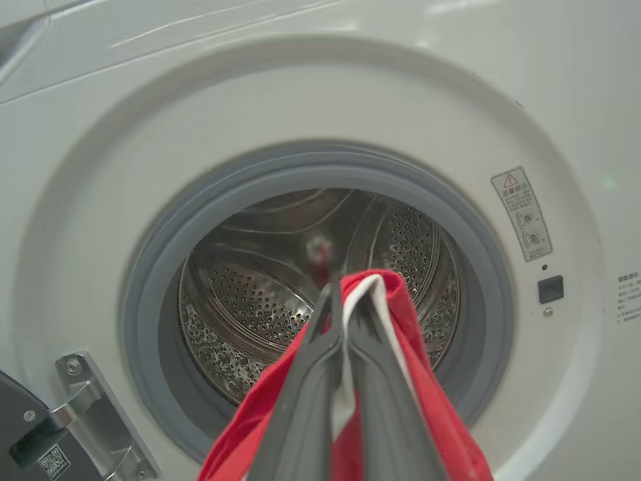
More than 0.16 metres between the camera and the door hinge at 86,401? yes
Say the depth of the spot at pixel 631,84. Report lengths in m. 0.219 metres
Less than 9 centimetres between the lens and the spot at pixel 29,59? no
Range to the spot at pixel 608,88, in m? 0.220 metres
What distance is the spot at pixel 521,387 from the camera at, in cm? 30.1 centimetres
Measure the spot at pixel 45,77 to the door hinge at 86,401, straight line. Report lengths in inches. 10.0 inches
